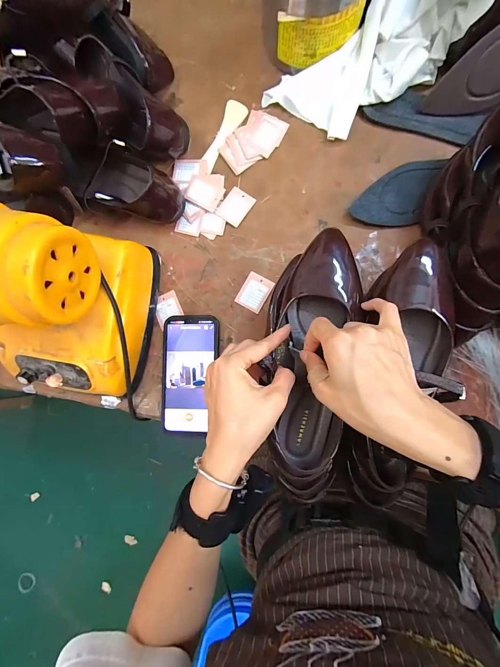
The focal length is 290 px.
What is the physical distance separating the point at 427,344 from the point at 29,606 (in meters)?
2.030

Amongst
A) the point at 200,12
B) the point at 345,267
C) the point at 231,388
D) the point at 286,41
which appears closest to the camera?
the point at 231,388

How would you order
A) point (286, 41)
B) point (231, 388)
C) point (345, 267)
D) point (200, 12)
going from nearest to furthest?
point (231, 388) < point (345, 267) < point (286, 41) < point (200, 12)

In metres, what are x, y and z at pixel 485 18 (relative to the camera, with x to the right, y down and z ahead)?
(0.282, -0.376, 0.343)

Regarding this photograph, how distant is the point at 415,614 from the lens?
24.2cm

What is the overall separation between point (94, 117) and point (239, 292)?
278 mm

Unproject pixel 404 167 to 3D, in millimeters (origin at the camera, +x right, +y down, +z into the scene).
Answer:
(214, -230, 398)

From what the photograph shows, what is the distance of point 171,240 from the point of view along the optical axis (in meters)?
0.426

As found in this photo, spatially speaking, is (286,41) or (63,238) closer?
(63,238)

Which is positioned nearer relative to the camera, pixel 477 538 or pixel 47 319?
pixel 47 319

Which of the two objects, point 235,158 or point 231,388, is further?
point 235,158

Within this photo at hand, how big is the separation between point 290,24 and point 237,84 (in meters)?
0.103

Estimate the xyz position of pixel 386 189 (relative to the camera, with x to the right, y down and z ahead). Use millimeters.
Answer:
(189, -199, 395)

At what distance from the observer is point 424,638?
217mm

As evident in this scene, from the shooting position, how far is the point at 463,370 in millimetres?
370

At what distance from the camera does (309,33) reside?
0.359 metres

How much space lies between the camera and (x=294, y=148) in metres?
0.415

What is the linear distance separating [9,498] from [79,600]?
0.677m

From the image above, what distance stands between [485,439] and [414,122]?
42.3 cm

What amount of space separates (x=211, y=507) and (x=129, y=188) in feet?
1.367

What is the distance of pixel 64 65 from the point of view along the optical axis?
399 millimetres

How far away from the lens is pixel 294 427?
305 mm

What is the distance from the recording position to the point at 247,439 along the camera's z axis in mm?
240
